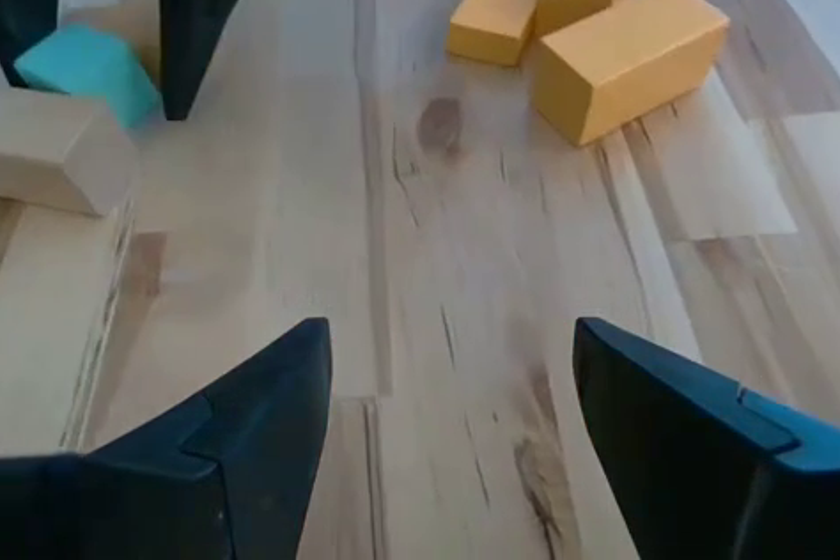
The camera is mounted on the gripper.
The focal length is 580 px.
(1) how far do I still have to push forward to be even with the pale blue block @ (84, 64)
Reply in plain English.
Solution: Estimated 12.2 centimeters.
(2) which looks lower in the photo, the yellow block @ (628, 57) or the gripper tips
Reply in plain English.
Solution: The gripper tips are lower in the photo.
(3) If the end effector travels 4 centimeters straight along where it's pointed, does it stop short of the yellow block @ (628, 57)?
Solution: yes
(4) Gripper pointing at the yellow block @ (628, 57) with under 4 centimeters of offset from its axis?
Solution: no
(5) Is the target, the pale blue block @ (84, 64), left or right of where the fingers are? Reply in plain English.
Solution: The pale blue block @ (84, 64)? left.
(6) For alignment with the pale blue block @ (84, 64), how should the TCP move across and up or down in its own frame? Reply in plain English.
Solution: The gripper should go 12.8 centimeters to the left and 4.3 centimeters up.
